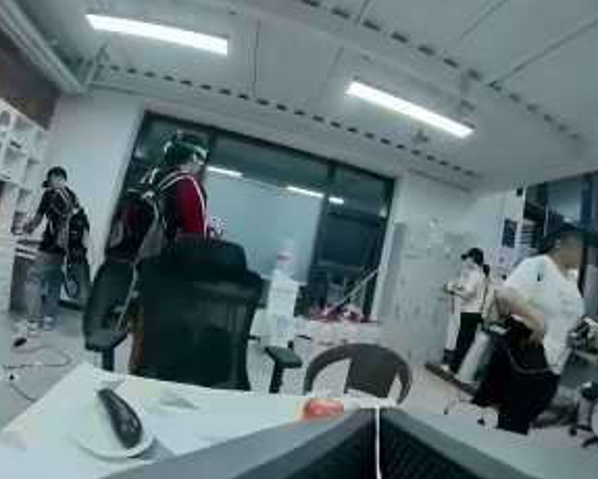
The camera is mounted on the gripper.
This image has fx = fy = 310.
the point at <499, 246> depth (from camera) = 14 ft
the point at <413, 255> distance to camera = 12 ft
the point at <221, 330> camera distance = 4 ft
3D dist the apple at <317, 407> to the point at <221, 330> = 3 ft
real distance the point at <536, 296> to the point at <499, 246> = 12 ft
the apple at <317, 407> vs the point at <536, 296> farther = the point at <536, 296>
